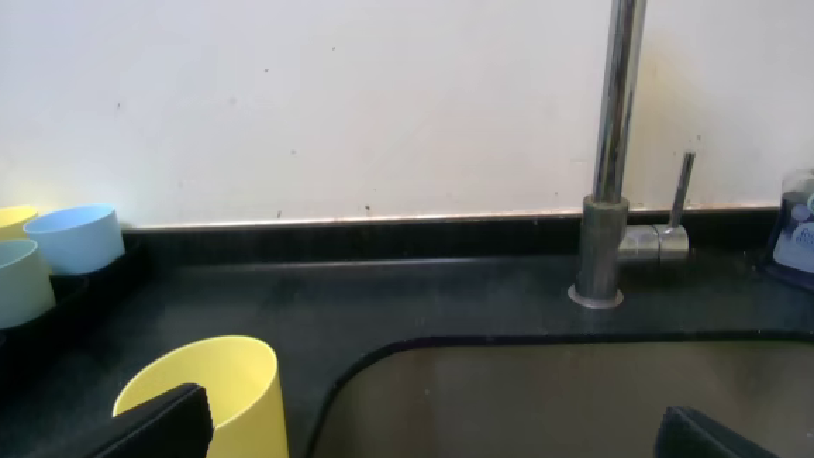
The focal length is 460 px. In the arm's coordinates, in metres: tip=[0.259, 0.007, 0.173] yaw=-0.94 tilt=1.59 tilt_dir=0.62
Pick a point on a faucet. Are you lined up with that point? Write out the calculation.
Faucet: pixel (613, 155)
Spot straight below the gripper: below the image
Gap right in the image ≈ 0.135 m
Gap up in the image ≈ 0.292 m
Image right, in the arm's axes = (cos(yaw), sin(yaw)) = (cos(-0.94), sin(-0.94)) = (0.590, -0.808)
Image up, in the arm's axes = (-sin(yaw), cos(yaw)) = (0.808, 0.590)
Move = gap right * image right + gap up * image up = 0.135 * (0.590, -0.808) + 0.292 * (0.808, 0.590) = (0.316, 0.063) m
Goal = tip + move = (0.259, 0.007) + (0.316, 0.063) = (0.575, 0.070) m
Length of the move = sqrt(0.316^2 + 0.063^2) = 0.322 m
Lined up (within 0.02 m)? 0.322 >= 0.02, so no
